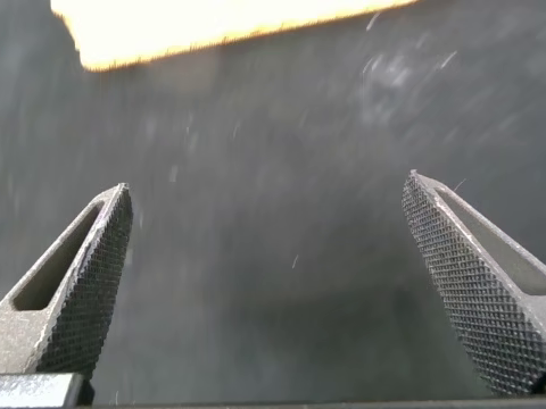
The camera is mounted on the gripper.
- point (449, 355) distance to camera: 23.0 centimetres
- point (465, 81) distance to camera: 35.5 centimetres
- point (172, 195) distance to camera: 29.3 centimetres
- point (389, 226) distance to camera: 27.6 centimetres
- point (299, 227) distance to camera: 27.7 centimetres
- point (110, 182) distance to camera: 30.1 centimetres
